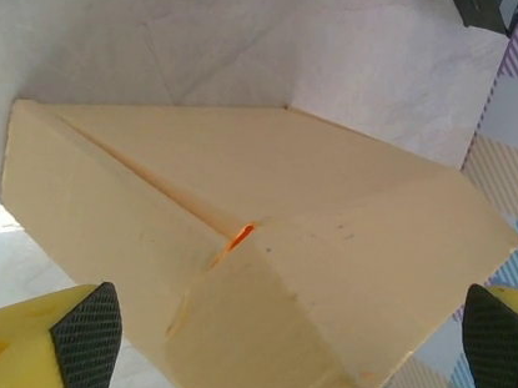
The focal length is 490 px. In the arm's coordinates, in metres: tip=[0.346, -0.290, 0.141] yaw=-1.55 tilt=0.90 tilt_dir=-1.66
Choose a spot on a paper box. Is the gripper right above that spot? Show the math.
Paper box: pixel (285, 253)
Spot straight below the gripper: (174, 234)
Error right in the image ≈ 0.013 m
Error up in the image ≈ -0.003 m
Image right, in the arm's axes = (cos(yaw), sin(yaw)) = (cos(-1.55), sin(-1.55)) = (0.021, -1.000)
Image up, in the arm's axes = (-sin(yaw), cos(yaw)) = (1.000, 0.021)
Move = error right × image right + error up × image up = 0.013 × (0.021, -1.000) + (-0.003) × (1.000, 0.021) = (-0.003, -0.013) m
Goal = tip + move = (0.346, -0.290) + (-0.003, -0.013) = (0.343, -0.303) m
Length of the move = √((-0.003)² + (-0.013)²) = 0.013 m
Lined up (within 0.02 m)? 0.013 < 0.02, so yes
